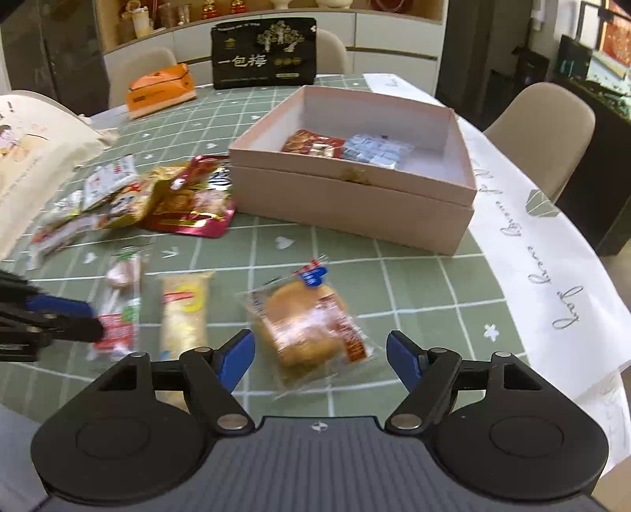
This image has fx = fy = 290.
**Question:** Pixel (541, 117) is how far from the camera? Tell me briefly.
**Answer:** Pixel (541, 117) appears at a camera distance of 67.5 cm.

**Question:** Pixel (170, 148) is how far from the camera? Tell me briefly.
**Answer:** Pixel (170, 148) appears at a camera distance of 35.9 cm.

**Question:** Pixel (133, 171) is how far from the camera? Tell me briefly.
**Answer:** Pixel (133, 171) appears at a camera distance of 29.5 cm.

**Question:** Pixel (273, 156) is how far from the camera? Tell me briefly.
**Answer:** Pixel (273, 156) appears at a camera distance of 21.0 cm.

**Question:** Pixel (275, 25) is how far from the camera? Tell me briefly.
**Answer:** Pixel (275, 25) appears at a camera distance of 45.3 cm.

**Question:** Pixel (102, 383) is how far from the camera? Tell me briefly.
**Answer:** Pixel (102, 383) appears at a camera distance of 6.2 cm.

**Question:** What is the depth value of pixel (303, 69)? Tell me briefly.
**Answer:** Looking through the camera, pixel (303, 69) is about 51.9 cm away.

